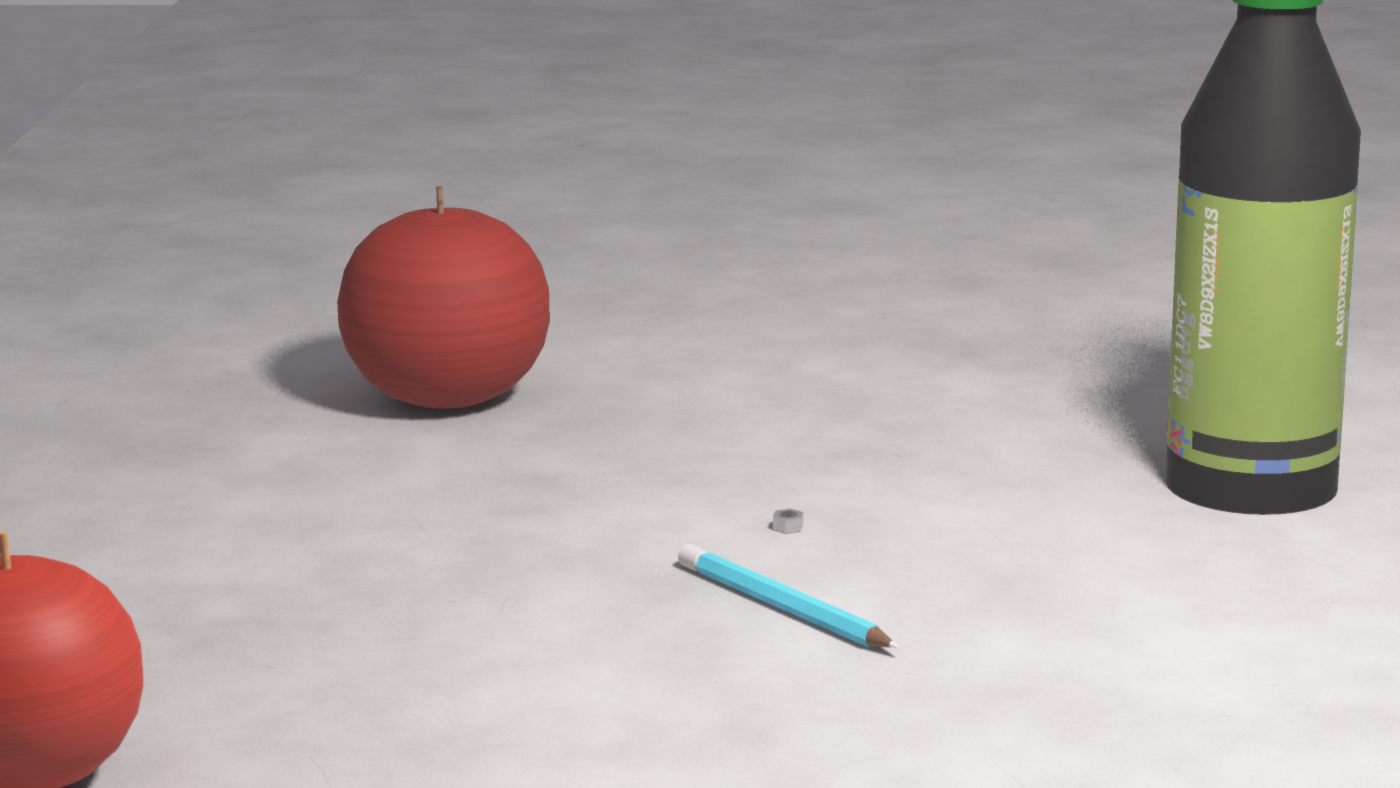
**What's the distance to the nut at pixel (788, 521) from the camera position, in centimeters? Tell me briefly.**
97.3 cm from the camera.

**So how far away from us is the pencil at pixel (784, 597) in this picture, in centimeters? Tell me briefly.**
Estimated at 90.8 cm.

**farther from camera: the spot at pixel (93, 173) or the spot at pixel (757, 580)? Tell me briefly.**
I think the spot at pixel (93, 173).

